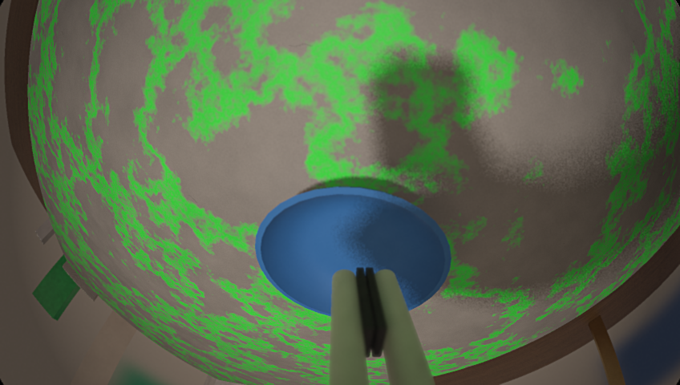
Q1. Measure the bowl seen at (350, 243) to the surface at (322, 341), straight line.
1) 4.4 centimetres 2) 15.3 centimetres 3) 10.1 centimetres 4) 6.7 centimetres
A1. 2)

Q2. What's the depth of the bowl seen at (350, 243) in this frame?
1) 6.3 centimetres 2) 12.5 centimetres
A2. 2)

Q3. What's the camera depth reading for the surface at (544, 243)?
1) 7.6 centimetres 2) 5.1 centimetres 3) 11.4 centimetres 4) 3.4 centimetres
A3. 3)

Q4. depth of the surface at (556, 134)
1) 8.0 centimetres 2) 4.1 centimetres 3) 2.1 centimetres 4) 15.4 centimetres
A4. 1)

Q5. How much larger is the depth of the surface at (322, 341) than that of the surface at (378, 80)?
1) 29.6 centimetres 2) 45.1 centimetres 3) 12.7 centimetres 4) 19.4 centimetres
A5. 3)

Q6. Please identify which of the surface at (155, 193) and the surface at (397, 212) is nearest the camera.
1) the surface at (155, 193) 2) the surface at (397, 212)
A6. 2)

Q7. What is the distance between the camera and the surface at (463, 326)?
1) 12.1 centimetres 2) 34.1 centimetres 3) 24.2 centimetres 4) 17.1 centimetres
A7. 4)

